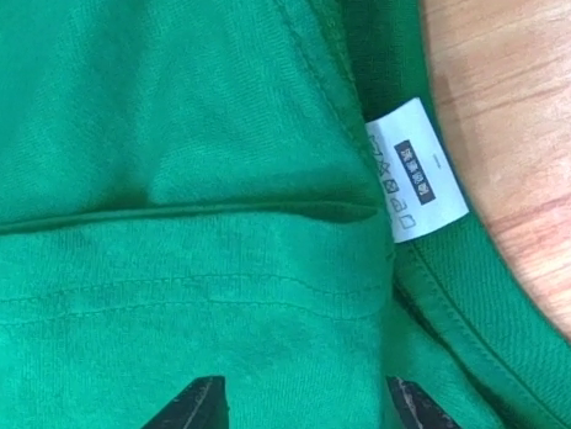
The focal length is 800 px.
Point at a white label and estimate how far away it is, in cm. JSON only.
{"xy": [427, 205], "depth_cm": 18.4}
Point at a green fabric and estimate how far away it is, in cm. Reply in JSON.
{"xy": [60, 133], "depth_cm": 18.7}
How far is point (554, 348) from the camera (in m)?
0.197
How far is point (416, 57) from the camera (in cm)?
18.0
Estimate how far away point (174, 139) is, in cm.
18.0
